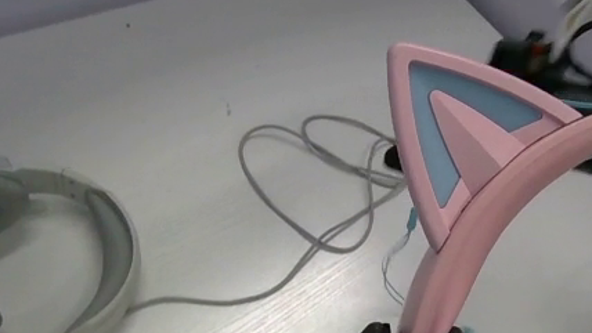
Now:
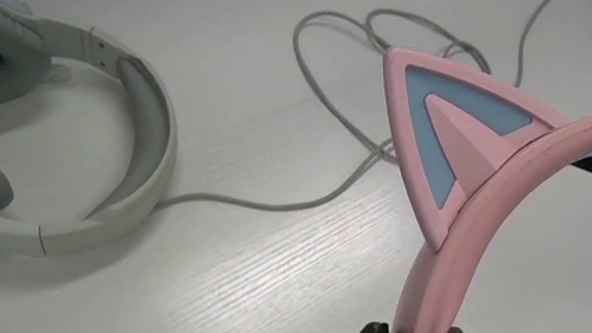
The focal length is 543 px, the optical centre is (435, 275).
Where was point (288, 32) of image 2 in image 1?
[233, 146]
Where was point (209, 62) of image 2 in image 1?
[165, 180]
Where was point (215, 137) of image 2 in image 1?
[173, 246]
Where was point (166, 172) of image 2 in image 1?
[132, 285]
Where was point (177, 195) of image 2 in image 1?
[144, 300]
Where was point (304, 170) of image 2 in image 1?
[253, 267]
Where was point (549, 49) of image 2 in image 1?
hidden
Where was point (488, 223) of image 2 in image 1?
moved
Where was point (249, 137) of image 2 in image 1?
[204, 243]
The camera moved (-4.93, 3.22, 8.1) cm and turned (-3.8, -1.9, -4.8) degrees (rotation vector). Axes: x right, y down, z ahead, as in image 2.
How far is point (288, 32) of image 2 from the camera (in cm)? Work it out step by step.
Match in image 1: (233, 146)
Lens distortion: small
With the camera's turn undone = (233, 146) rotated by (3.8, 1.9, 4.8) degrees = (263, 93)
Shift in y = 93 - 32 = 61 px
Pixels from centre = 93 - 275 = -182 px
Depth = (focal length * move down - pixels from centre * move ahead) / shift = (543 * 3.22 - (-182) * 8.1) / 61 = (1748.46 - (-1474.2)) / 61 = 3222.66 / 61 = 52.8 cm
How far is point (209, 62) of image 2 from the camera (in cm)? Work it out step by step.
Match in image 1: (165, 180)
Lens distortion: small
With the camera's turn undone = (165, 180) rotated by (3.8, 1.9, 4.8) degrees = (194, 123)
Shift in y = 123 - 62 = 61 px
Pixels from centre = 123 - 275 = -152 px
Depth = (focal length * move down - pixels from centre * move ahead) / shift = (543 * 3.22 - (-152) * 8.1) / 61 = (1748.46 - (-1231.2)) / 61 = 2979.66 / 61 = 48.8 cm
